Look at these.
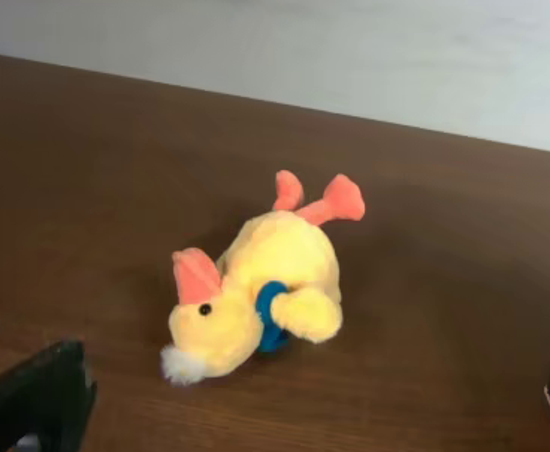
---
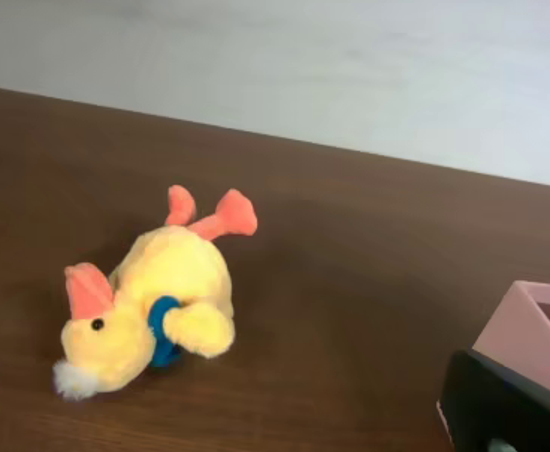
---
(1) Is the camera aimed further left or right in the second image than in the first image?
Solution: right
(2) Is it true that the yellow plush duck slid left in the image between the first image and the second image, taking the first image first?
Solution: yes
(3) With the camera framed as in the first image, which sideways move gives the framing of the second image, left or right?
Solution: right
